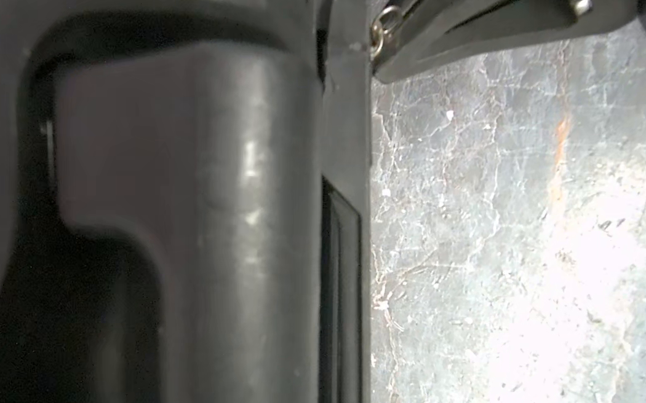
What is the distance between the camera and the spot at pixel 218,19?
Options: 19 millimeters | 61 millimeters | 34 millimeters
61 millimeters
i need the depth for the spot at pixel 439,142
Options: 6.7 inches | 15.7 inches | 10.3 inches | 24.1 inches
10.3 inches
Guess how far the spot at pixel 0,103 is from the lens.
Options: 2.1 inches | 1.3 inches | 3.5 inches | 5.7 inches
2.1 inches
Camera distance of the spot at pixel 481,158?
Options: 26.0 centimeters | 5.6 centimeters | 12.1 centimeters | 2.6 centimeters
26.0 centimeters
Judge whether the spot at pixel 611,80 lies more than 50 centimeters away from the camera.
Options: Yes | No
No
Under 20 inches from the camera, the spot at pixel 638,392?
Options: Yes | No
Yes
